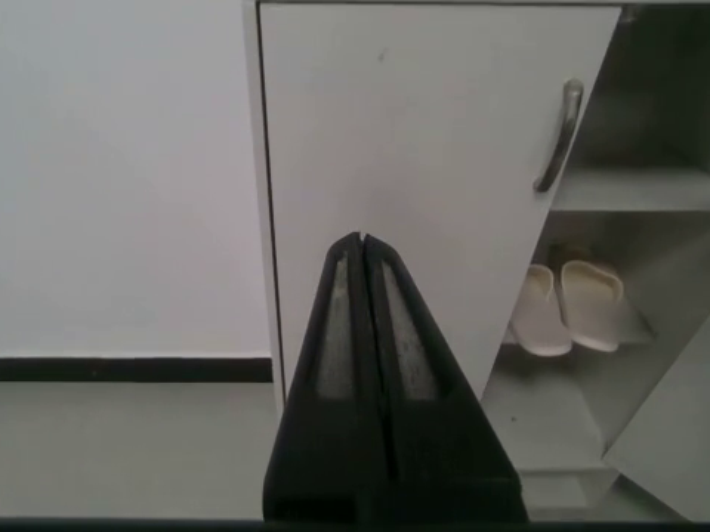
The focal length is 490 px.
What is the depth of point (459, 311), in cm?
53.4
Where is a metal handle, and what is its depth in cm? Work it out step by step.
Position in the image: (571, 87)
Edges: (544, 191), (578, 80)
Size in the image = sqrt((578 - 544)^2 + (191 - 80)^2) = 116 px
Actual size ≈ 9.5 cm
Depth = focal length * actual size / size in the image = 490 * 9.5 / 116 = 40.1 cm
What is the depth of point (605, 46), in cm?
35.9
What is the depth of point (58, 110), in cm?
68.4
